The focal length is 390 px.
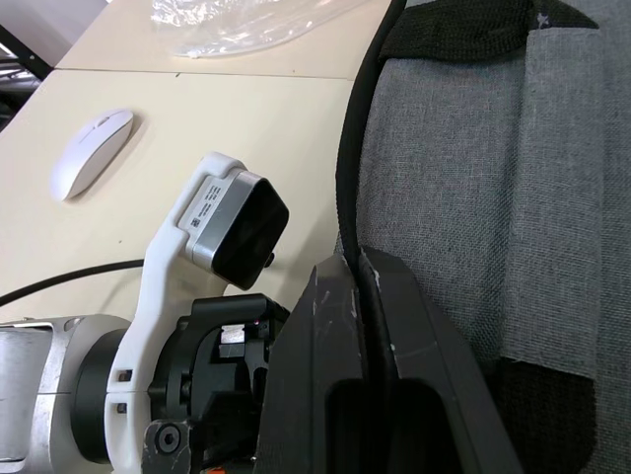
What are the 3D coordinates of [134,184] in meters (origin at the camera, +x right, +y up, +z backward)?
(-0.164, 0.044, -0.351)

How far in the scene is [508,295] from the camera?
8.5 cm

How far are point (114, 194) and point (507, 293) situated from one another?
355mm

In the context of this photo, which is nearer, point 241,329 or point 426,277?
point 426,277

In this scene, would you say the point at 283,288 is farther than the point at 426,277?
Yes

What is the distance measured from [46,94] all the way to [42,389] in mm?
562

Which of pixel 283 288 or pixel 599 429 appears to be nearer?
pixel 599 429

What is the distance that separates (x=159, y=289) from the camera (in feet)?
0.443

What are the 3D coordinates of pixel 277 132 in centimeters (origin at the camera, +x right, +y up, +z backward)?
(-3.0, 7.9, -30.7)

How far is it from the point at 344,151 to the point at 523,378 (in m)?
0.073

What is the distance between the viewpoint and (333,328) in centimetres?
6.5

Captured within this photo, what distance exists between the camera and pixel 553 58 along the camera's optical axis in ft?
0.364

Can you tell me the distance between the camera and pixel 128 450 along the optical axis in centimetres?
11.8

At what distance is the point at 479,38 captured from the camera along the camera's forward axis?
125mm

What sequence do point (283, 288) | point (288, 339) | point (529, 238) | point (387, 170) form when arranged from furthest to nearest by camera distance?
point (283, 288), point (387, 170), point (529, 238), point (288, 339)

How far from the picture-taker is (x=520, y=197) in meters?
0.095

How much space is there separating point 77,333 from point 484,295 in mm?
136

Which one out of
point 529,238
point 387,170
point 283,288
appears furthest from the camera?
point 283,288

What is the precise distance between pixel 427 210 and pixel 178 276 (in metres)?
0.090

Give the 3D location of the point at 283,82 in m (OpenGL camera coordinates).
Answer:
(-0.028, 0.130, -0.337)

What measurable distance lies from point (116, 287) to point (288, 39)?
25.9cm

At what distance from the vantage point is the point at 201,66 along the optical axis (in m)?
0.405

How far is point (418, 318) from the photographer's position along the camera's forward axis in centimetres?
6.7
